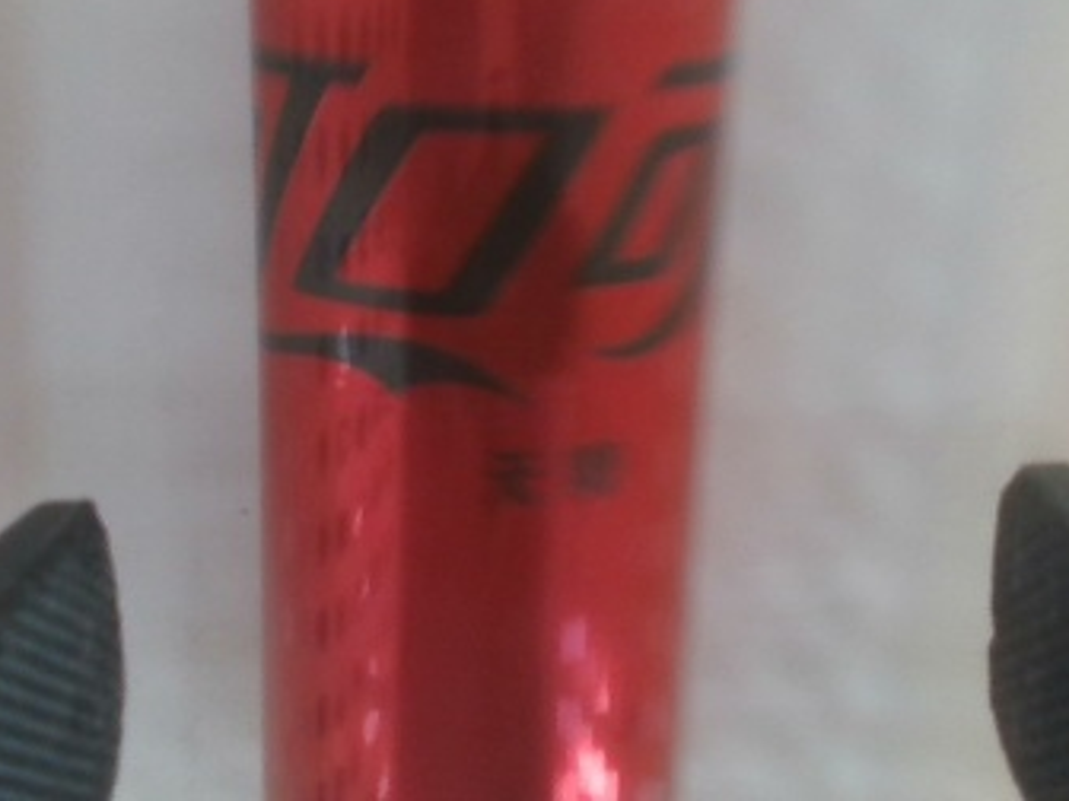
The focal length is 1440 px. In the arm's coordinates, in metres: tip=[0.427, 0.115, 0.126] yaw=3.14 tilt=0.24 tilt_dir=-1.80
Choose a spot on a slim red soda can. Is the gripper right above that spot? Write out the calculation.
Slim red soda can: at (491, 262)
Going straight down, the gripper lands at: (531, 443)
Gap right in the picture ≈ -0.004 m
Gap up in the picture ≈ 0.022 m
Picture right, in the arm's axes = (cos(yaw), sin(yaw)) = (cos(3.14), sin(3.14)) = (-1.000, 0.002)
Picture up, in the arm's axes = (-sin(yaw), cos(yaw)) = (-0.002, -1.000)
Move = gap right × picture right + gap up × picture up = -0.004 × (-1.000, 0.002) + 0.022 × (-0.002, -1.000) = (0.004, -0.022) m
New position = tip + move = (0.427, 0.115) + (0.004, -0.022) = (0.431, 0.093) m
Length of the move = √(0.004² + (-0.022)²) = 0.022 m
Lined up (within 0.02 m)? 0.022 ≥ 0.02, so no
